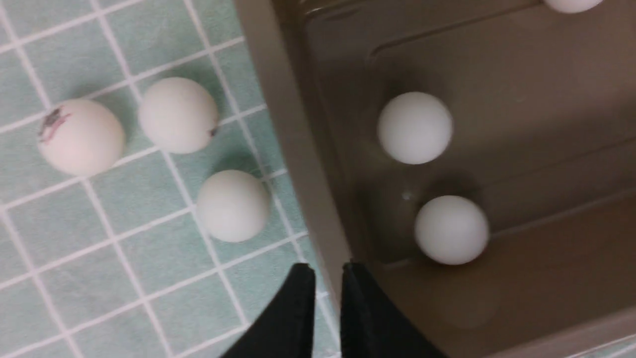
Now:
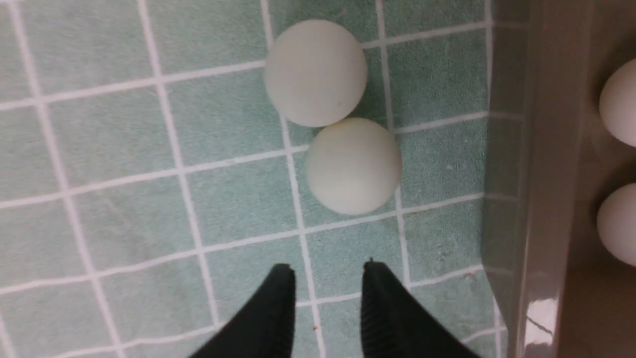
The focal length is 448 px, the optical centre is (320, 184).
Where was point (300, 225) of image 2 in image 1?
[217, 264]
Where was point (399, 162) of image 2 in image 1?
[261, 197]
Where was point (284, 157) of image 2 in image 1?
[189, 213]
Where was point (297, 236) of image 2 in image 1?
[217, 273]
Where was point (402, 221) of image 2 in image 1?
[297, 244]
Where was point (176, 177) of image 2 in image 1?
[111, 245]
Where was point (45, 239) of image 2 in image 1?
[25, 312]
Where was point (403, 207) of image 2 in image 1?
[294, 233]
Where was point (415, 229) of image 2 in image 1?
[311, 248]
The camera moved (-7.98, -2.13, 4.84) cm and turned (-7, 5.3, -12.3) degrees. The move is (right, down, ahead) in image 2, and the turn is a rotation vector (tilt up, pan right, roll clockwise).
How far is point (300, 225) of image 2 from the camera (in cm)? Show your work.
Match in image 1: (217, 264)
Lens distortion: small
Corrected for the turn = (217, 264) rotated by (7, -5.3, 12.3) degrees = (165, 182)
Disparity in x = 165 − 300 = -135 px
Pixels from centre = 165 − 320 = -155 px
Depth = (focal length × move right − pixels from centre × move ahead) ÷ disparity = (448 × (-7.98) − (-155) × 4.84) ÷ (-135) = (-3575.04 − (-750.2)) ÷ (-135) = -2824.84 ÷ (-135) = 20.9 cm
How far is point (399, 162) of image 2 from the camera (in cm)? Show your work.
Match in image 1: (261, 197)
Lens distortion: small
Corrected for the turn = (261, 197) rotated by (7, -5.3, 12.3) degrees = (222, 125)
Disparity in x = 222 − 399 = -177 px
Pixels from centre = 222 − 320 = -98 px
Depth = (focal length × move right − pixels from centre × move ahead) ÷ disparity = (448 × (-7.98) − (-98) × 4.84) ÷ (-177) = (-3575.04 − (-474.32)) ÷ (-177) = -3100.72 ÷ (-177) = 17.5 cm
